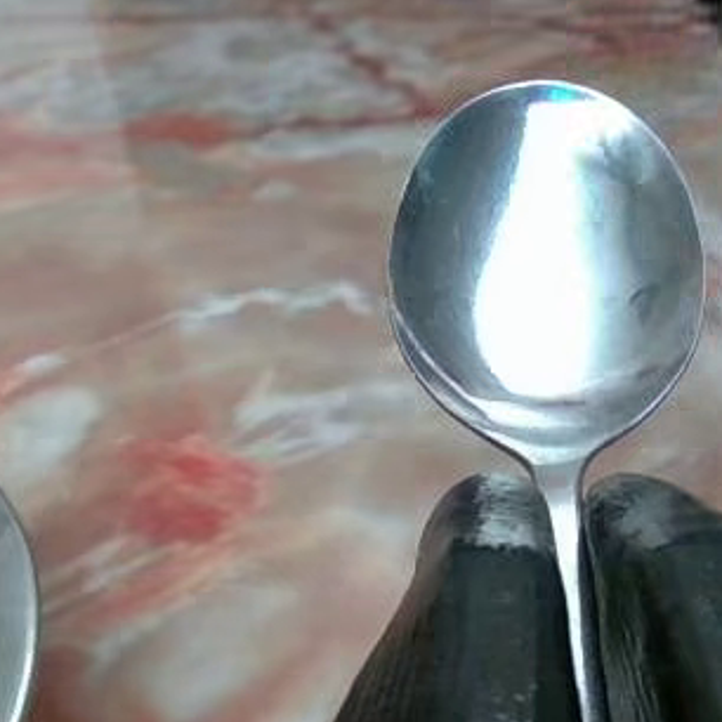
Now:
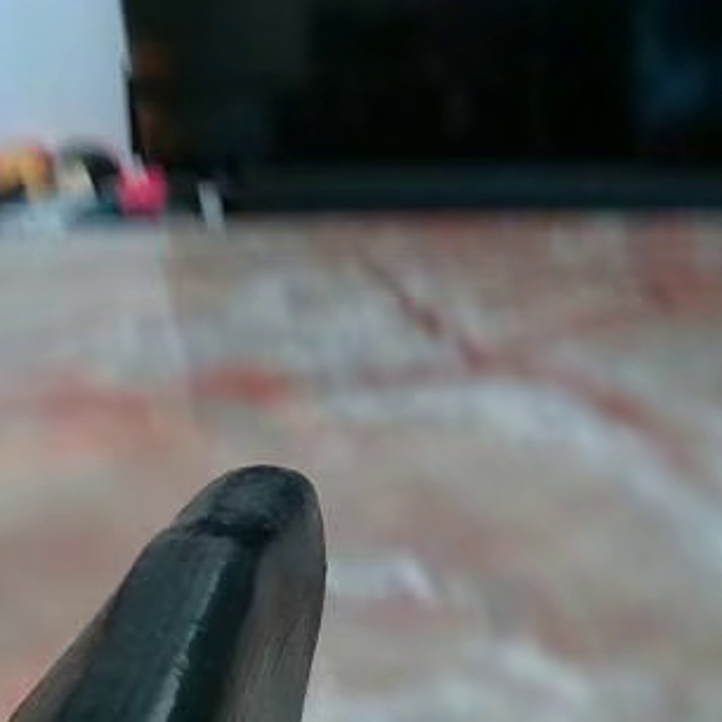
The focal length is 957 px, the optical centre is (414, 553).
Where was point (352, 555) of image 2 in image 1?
[295, 282]
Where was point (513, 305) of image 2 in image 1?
[460, 54]
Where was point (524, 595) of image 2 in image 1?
hidden
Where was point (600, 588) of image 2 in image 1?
hidden
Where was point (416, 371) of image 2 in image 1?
[359, 116]
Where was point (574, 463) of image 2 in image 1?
hidden
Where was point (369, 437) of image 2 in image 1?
[310, 176]
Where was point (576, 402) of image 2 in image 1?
hidden
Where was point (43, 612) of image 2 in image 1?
out of view
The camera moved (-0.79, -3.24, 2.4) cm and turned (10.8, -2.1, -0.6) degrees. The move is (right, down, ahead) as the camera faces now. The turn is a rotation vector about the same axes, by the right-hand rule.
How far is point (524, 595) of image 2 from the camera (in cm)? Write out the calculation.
In image 1: hidden, so can't triangulate
Estimated depth ≈ 29.6 cm
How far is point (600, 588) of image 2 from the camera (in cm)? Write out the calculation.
In image 1: hidden, so can't triangulate
Estimated depth ≈ 29.9 cm
